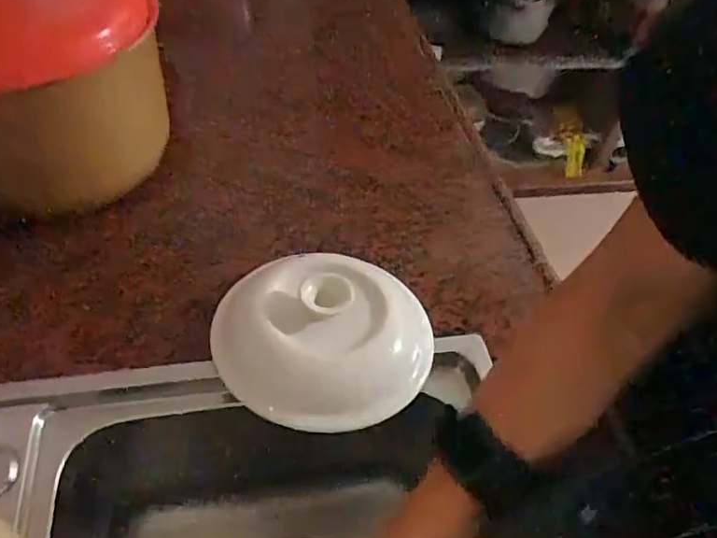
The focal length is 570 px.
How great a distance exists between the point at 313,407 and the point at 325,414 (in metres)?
0.010

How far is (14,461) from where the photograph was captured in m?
0.394

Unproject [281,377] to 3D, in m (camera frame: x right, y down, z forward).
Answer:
(-0.057, 0.081, 0.420)

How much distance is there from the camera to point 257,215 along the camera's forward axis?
2.004 ft

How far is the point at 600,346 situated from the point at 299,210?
35.1 cm

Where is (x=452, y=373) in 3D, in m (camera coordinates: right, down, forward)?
(0.080, 0.090, 0.492)

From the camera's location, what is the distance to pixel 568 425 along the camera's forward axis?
350 millimetres

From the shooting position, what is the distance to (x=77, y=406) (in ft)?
1.397

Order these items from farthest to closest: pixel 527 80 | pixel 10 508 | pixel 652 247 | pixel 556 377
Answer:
1. pixel 527 80
2. pixel 10 508
3. pixel 556 377
4. pixel 652 247

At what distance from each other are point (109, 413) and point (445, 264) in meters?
0.334

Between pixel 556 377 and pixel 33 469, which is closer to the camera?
pixel 556 377

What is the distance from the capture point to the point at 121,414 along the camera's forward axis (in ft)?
1.425

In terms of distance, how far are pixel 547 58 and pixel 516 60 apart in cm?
8.4

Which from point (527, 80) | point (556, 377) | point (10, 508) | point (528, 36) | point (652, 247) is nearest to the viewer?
point (652, 247)

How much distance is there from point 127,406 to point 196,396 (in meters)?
0.053

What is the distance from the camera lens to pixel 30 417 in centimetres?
40.9

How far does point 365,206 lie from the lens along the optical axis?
1.982ft

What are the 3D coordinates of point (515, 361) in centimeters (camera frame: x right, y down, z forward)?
(9.7, 5.8, 35.7)

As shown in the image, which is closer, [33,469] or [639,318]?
[639,318]

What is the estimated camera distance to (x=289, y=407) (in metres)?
0.417

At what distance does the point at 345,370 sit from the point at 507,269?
22.2 centimetres

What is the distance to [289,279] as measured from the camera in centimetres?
47.4

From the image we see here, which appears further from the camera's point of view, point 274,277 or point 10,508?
point 274,277
